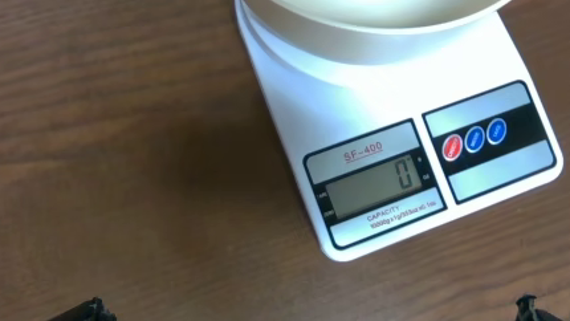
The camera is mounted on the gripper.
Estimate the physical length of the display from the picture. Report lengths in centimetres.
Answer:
about 5.1 centimeters
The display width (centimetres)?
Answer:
about 2.0 centimeters
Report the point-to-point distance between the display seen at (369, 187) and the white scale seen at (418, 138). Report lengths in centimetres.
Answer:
about 4.0 centimeters
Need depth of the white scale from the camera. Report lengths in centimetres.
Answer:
about 24.4 centimeters
